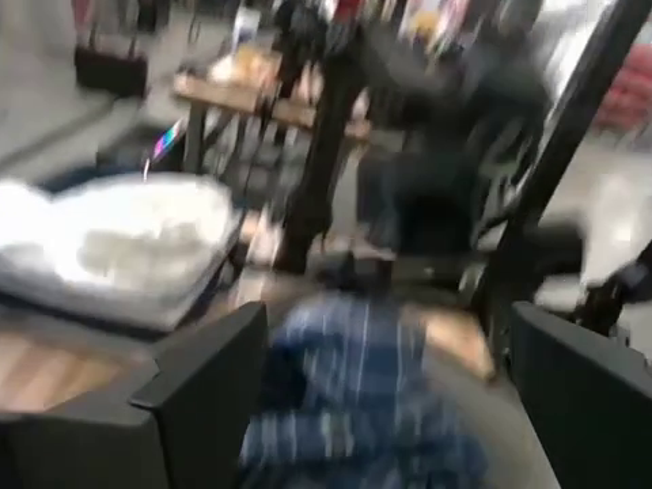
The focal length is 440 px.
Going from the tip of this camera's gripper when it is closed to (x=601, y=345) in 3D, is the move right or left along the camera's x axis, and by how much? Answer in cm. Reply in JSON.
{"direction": "right", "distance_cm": 3.3}

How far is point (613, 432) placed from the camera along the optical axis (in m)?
0.065

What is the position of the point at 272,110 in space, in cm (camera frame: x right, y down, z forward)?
(-21.1, -53.3, 176.8)

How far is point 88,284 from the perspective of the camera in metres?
0.508

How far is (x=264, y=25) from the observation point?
2373 millimetres

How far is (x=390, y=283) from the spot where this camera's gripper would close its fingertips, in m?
0.710

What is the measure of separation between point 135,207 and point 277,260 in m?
0.289

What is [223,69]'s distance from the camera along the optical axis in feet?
6.718

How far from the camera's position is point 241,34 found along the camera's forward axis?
2.305 metres

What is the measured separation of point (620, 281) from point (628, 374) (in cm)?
85.9

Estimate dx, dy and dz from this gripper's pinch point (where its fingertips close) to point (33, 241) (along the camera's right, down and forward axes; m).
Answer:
(-0.357, -0.024, 0.420)

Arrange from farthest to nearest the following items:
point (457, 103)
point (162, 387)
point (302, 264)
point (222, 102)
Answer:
point (222, 102)
point (302, 264)
point (457, 103)
point (162, 387)

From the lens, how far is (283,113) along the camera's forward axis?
175.4 centimetres

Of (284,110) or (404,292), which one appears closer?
(404,292)

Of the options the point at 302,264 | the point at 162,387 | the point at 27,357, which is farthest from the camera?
the point at 302,264

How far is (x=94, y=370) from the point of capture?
0.568 metres

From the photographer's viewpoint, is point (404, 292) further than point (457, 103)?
Yes

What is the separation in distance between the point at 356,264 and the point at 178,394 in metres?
0.748

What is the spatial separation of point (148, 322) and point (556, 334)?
1.666 ft

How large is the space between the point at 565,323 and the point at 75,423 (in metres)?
0.085

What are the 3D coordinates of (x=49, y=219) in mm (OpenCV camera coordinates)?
(-339, -31, 557)

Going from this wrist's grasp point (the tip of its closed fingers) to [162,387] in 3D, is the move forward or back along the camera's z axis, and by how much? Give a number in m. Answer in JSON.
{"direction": "back", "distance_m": 0.043}

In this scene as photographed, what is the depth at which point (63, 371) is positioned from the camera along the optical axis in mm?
558

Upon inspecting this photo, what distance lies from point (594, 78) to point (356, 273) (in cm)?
48.4

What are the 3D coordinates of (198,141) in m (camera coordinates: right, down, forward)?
(-0.534, -0.433, 1.892)

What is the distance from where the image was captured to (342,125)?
0.643m

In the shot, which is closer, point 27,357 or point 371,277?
point 27,357
